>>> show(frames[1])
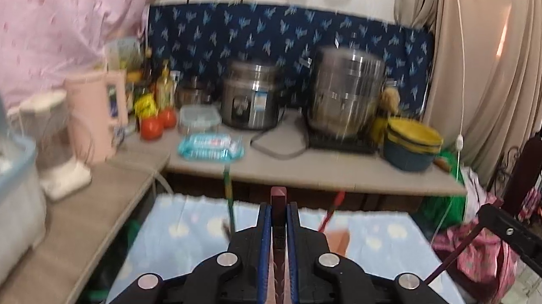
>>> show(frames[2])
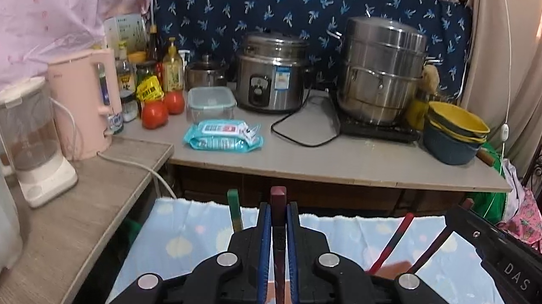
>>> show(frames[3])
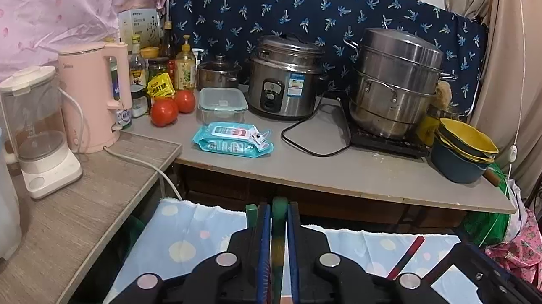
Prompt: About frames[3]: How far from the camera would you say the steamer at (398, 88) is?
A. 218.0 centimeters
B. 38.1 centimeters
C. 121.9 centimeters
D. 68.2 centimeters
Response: D.

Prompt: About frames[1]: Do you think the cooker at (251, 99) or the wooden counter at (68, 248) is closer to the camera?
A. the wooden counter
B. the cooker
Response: A.

